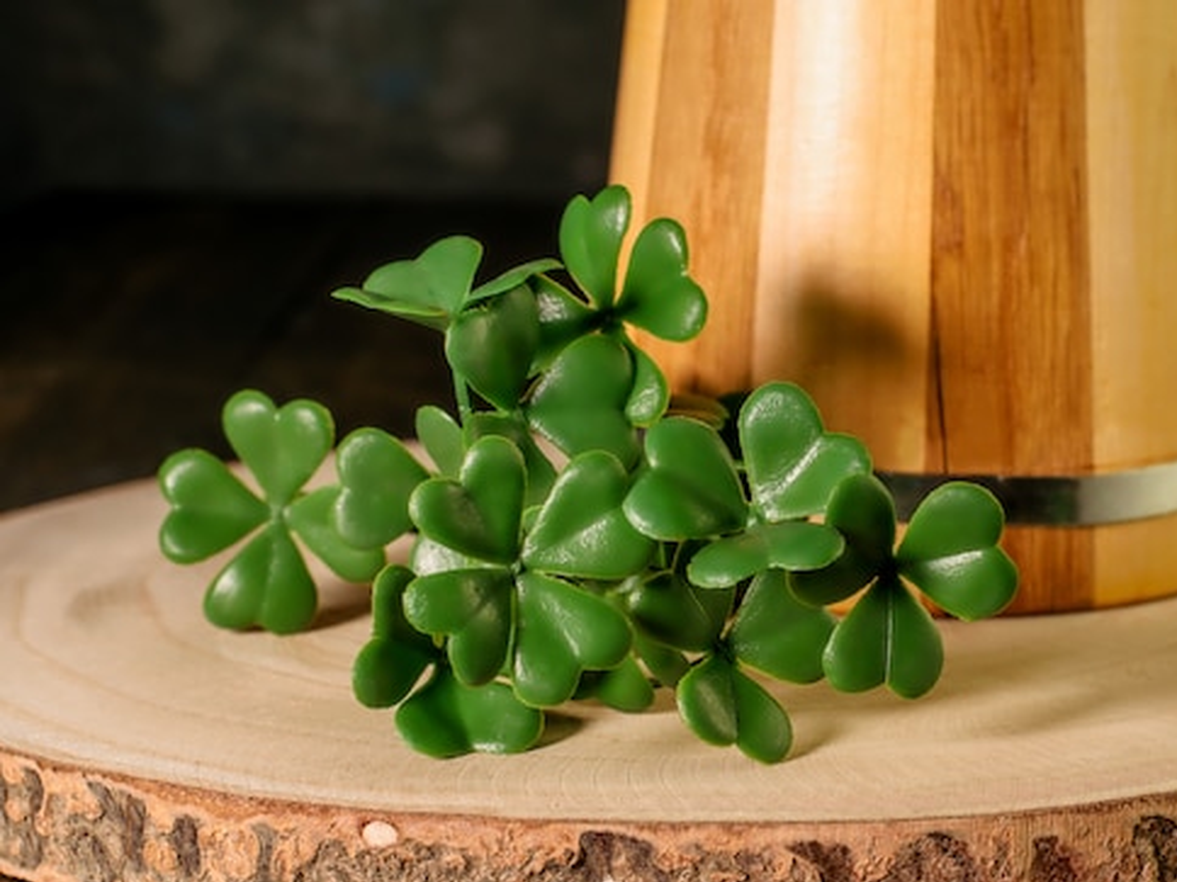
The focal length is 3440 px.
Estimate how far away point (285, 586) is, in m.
0.68
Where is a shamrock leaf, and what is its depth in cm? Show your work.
Position in the image: (472, 560)
Edge pixels: (465, 681), (482, 438)
Apparent size = sqrt((482 - 465)^2 + (681 - 438)^2) = 244 px
Real size ≈ 4.2 cm
Depth = focal length * real size / apparent size = 3440 * 4.2 / 244 = 59.2 cm
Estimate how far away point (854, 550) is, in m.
0.59
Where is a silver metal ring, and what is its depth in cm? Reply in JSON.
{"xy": [1093, 487], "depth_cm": 68.6}
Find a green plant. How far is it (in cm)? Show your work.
Position in the image: (584, 516)
Edge pixels: (176, 458), (1015, 581)
Apparent size = sqrt((1015 - 176)^2 + (581 - 458)^2) = 848 px
Real size ≈ 14.8 cm
Depth = focal length * real size / apparent size = 3440 * 14.8 / 848 = 60.0 cm
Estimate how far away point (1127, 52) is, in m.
0.68
